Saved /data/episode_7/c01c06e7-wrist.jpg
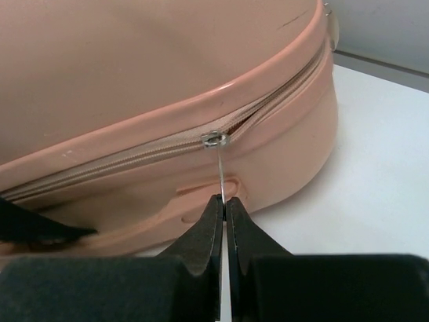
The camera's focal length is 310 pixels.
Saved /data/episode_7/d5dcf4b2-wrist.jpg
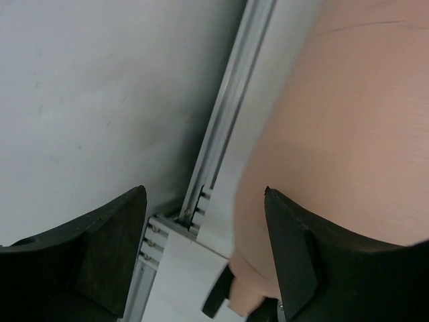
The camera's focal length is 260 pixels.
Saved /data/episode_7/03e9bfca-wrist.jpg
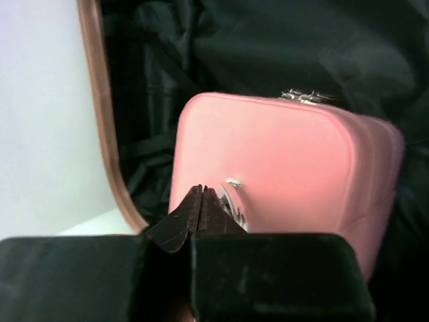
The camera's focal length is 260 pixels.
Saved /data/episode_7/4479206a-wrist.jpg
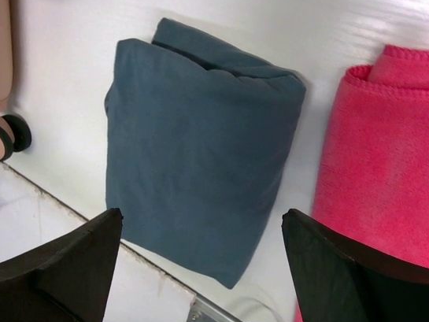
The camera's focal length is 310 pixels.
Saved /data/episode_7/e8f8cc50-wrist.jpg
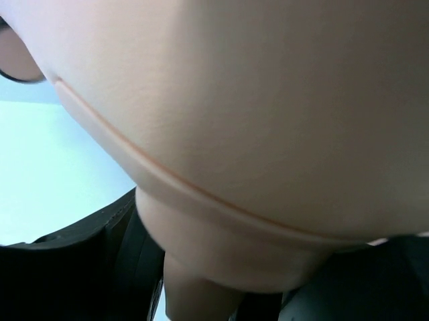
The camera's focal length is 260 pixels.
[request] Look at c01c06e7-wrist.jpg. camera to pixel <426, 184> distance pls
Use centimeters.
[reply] Roughly 21.7 centimeters
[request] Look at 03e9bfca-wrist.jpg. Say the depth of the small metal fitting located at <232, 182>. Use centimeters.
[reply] Roughly 16.5 centimeters
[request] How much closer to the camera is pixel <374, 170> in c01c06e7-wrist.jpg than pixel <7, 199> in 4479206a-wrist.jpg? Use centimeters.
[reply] 27.3 centimeters
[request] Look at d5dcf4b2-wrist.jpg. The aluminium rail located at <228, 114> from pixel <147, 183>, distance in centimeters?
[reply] Roughly 17.8 centimeters
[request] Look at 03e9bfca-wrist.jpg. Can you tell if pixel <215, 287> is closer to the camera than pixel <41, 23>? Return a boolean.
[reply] True
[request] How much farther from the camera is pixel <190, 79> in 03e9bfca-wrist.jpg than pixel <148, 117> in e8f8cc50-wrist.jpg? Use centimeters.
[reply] 29.2 centimeters
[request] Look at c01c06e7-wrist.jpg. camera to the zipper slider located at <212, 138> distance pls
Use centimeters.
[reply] Roughly 16.3 centimeters
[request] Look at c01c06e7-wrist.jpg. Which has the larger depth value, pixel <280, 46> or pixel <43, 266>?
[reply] Pixel <280, 46>
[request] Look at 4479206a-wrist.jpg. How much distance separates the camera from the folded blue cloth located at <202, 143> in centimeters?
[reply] Roughly 24.2 centimeters
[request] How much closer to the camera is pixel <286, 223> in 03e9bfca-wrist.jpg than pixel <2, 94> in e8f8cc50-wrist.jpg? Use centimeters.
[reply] 26.4 centimeters
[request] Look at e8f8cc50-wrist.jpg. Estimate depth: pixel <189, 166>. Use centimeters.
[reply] Roughly 5.4 centimeters
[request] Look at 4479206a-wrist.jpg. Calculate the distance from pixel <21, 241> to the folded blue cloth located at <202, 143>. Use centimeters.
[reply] Roughly 47.6 centimeters
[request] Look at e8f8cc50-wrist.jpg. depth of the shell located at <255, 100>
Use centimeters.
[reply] Roughly 4.9 centimeters
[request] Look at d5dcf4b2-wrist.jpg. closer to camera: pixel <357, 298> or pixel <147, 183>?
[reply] Pixel <357, 298>
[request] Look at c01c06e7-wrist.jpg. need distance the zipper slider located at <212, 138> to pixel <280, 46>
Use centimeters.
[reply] Roughly 5.7 centimeters
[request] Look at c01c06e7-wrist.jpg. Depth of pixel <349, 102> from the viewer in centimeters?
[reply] Roughly 31.4 centimeters
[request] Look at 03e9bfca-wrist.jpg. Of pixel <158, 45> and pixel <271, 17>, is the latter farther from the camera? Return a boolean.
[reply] False
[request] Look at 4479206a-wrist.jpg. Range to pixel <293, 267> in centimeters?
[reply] Roughly 13.4 centimeters
